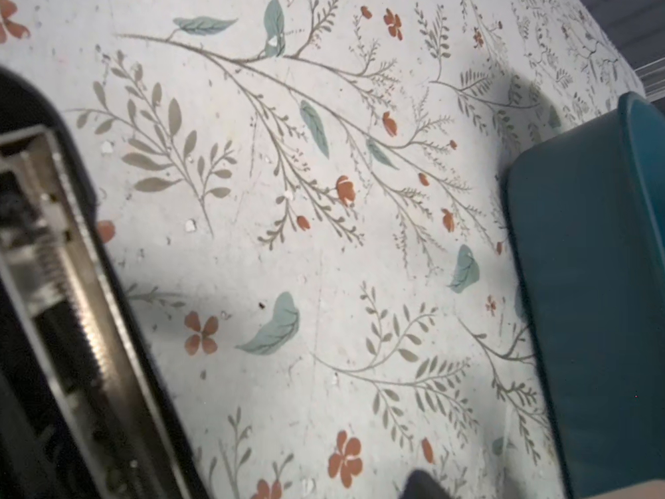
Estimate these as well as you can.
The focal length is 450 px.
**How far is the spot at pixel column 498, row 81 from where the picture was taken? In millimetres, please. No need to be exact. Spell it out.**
Three hundred forty millimetres.

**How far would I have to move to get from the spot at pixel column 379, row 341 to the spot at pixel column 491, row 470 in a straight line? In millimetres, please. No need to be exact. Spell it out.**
Eighty-nine millimetres.

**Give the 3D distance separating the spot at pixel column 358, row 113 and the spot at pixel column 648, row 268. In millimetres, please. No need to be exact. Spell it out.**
One hundred fifty millimetres.

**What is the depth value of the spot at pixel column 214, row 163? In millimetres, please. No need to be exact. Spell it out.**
One hundred forty millimetres.

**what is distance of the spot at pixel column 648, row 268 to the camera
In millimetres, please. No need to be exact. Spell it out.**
Two hundred forty-two millimetres.

